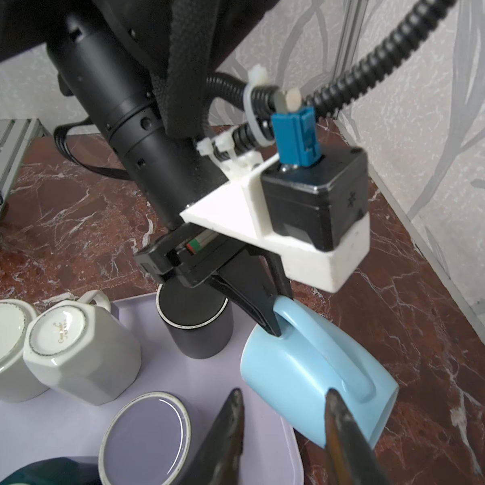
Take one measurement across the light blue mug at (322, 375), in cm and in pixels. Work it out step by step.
Physical size ~ 7.4 cm
Opposite edges: (288, 421), (351, 338)
Apparent size = sqrt((351 - 288)**2 + (421 - 338)**2) = 104 px
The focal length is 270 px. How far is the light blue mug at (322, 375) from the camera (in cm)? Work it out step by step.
Depth = focal length * physical size / apparent size = 270 * 7.4 / 104 = 19.2 cm
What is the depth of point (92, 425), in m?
0.306
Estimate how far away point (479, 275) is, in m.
0.452
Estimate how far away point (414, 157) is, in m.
0.546
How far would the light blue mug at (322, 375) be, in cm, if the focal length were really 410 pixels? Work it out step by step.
Depth = focal length * physical size / apparent size = 410 * 7.4 / 104 = 29.2 cm
